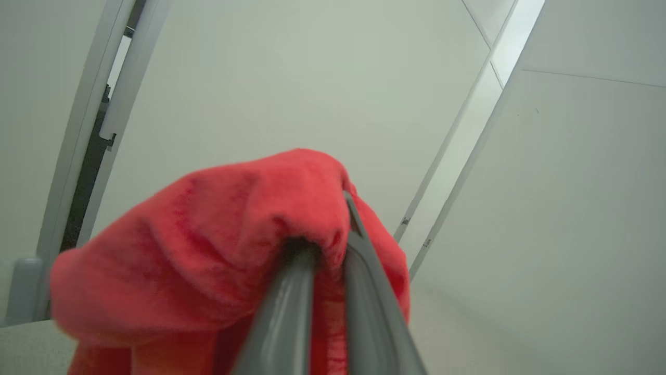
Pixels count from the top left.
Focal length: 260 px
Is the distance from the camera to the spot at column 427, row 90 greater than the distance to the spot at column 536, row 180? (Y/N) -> Y
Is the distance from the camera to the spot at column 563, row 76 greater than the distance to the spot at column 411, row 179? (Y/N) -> N
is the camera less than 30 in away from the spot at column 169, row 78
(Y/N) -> Y
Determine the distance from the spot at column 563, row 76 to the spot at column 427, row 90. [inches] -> 15.9 in
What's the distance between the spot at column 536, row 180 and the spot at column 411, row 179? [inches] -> 16.7 in
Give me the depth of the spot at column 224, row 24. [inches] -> 18.2 in
